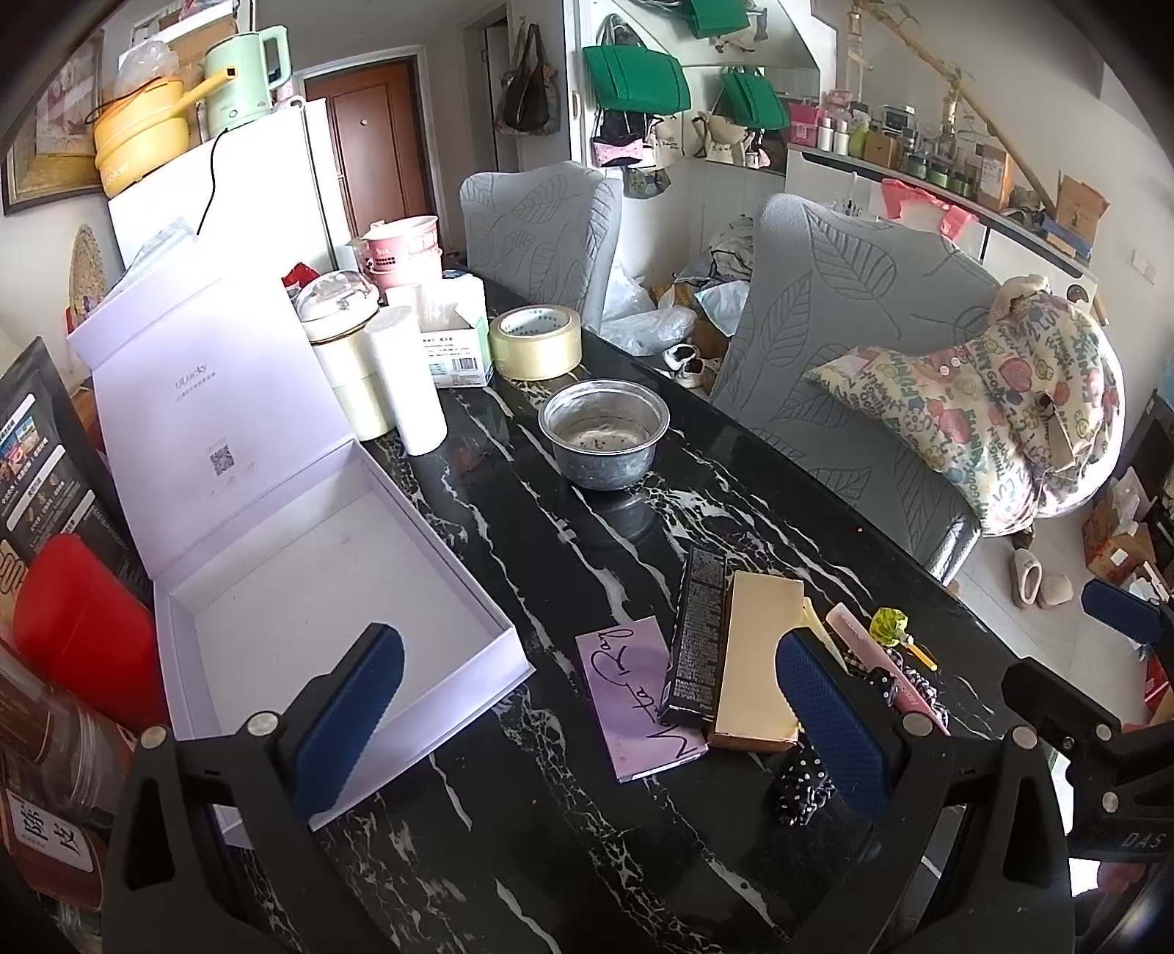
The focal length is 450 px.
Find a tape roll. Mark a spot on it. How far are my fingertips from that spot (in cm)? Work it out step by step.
Where the fingertips would meet: at (584, 614), depth ≈ 13.1 cm
Tape roll: at (536, 341), depth ≈ 44.9 cm
Ahead = object depth − fingertip depth = 44.9 − 13.1 = 31.8 cm
Right of the fingertips ≈ -5.0 cm
Down from the fingertips ≈ -19.7 cm
Total distance = √(ahead² + right² + down²) = √(31.8² + (-5.0)² + (-19.7)²) = 37.7 cm
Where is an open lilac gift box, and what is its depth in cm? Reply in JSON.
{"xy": [316, 588], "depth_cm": 29.5}
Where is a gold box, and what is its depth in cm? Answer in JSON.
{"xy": [760, 661], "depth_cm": 21.6}
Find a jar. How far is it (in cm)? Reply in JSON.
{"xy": [342, 352], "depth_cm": 33.9}
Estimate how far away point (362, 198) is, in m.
2.71
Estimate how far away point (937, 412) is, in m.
0.32
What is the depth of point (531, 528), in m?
0.34
